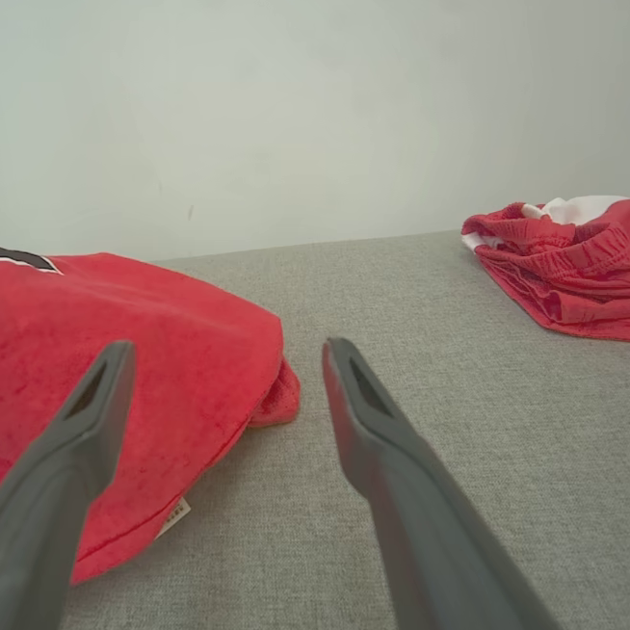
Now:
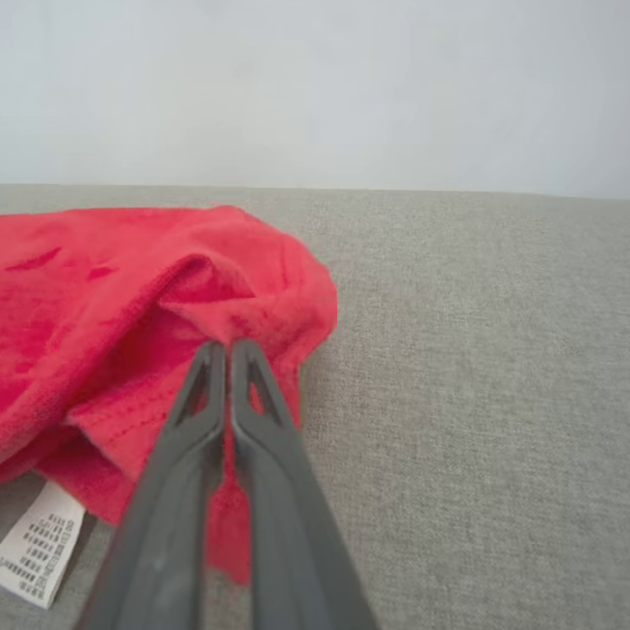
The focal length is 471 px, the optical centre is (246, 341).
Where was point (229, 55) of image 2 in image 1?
[116, 161]
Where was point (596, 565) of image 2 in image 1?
[322, 441]
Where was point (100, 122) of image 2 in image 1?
[16, 223]
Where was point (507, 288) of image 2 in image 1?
[302, 303]
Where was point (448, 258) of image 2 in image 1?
[269, 290]
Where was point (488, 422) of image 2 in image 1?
hidden
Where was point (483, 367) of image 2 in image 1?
hidden
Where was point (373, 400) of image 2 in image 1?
hidden
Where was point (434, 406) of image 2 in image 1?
hidden
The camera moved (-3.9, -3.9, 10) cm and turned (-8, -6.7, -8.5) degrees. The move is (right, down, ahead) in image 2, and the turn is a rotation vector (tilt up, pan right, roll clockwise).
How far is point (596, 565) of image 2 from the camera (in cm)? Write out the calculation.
Match in image 1: (322, 441)
Lens distortion: too large to triangulate
Depth by eye ~ 12.7 cm
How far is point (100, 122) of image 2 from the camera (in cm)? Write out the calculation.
Match in image 1: (16, 223)
Lens distortion: small
Without the rotation = (16, 223) rotated by (8, 6.7, 8.5) degrees = (96, 128)
Disparity in y = 128 - 122 = 6 px, too small to triangulate
Depth by eye ~ 54.0 cm
